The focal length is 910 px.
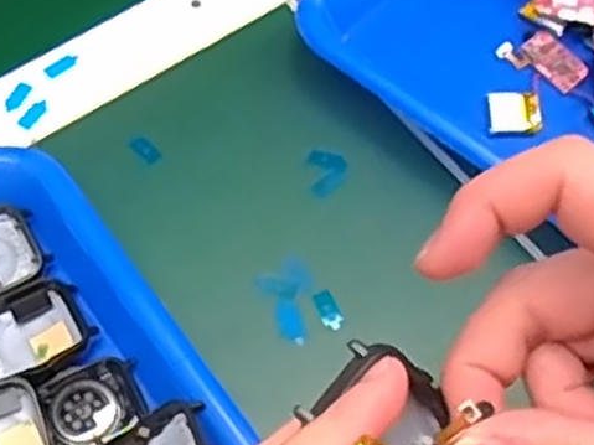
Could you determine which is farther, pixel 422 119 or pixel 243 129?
pixel 243 129

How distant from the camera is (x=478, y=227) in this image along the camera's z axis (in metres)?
0.225

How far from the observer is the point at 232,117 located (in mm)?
421

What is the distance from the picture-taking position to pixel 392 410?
0.220 metres

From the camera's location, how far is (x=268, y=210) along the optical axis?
1.353 feet

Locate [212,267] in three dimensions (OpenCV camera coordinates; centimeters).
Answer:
(-3.8, 2.0, 41.2)

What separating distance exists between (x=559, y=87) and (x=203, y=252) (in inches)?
6.76

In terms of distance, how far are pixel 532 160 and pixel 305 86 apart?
21.5cm

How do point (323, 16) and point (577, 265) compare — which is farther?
point (323, 16)

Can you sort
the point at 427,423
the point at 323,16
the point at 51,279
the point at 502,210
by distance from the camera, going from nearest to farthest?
the point at 502,210 < the point at 427,423 < the point at 51,279 < the point at 323,16

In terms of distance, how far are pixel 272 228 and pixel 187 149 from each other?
0.174ft

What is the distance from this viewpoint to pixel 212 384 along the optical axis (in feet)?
1.046

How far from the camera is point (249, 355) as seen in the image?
40.0 cm

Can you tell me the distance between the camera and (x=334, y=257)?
1.343ft

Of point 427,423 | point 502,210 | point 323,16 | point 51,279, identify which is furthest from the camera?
point 323,16

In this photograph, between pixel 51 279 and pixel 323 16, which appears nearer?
pixel 51 279

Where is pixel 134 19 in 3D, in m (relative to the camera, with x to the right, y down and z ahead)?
(-0.077, -0.096, 0.438)

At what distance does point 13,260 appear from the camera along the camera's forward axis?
35.9cm

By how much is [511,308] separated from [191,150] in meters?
0.210

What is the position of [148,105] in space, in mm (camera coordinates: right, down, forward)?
(-68, -53, 421)

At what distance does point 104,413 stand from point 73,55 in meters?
0.181

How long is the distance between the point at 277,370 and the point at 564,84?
0.579 feet

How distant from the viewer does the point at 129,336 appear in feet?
1.111
